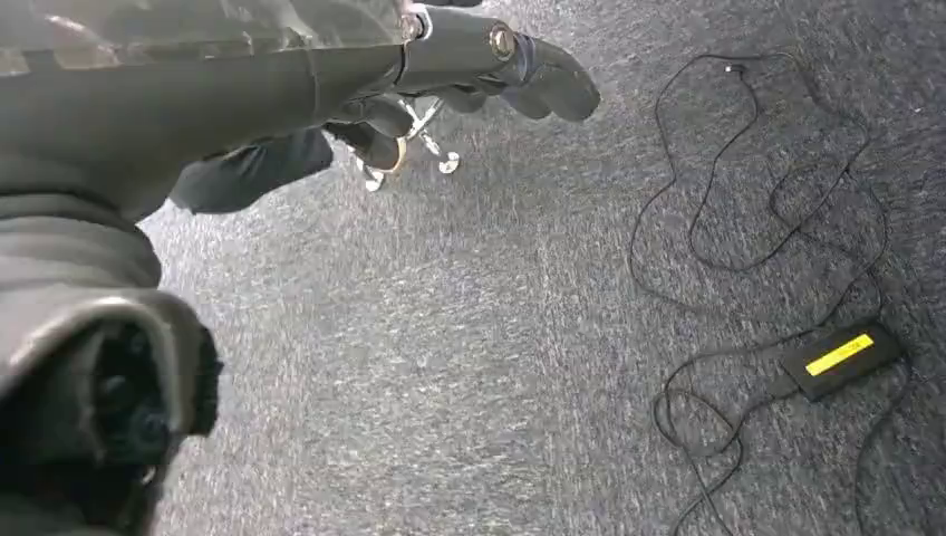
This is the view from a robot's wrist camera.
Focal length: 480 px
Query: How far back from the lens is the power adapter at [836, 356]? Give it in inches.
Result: 21.8 in
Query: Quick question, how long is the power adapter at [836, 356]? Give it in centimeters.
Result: 11.5 cm
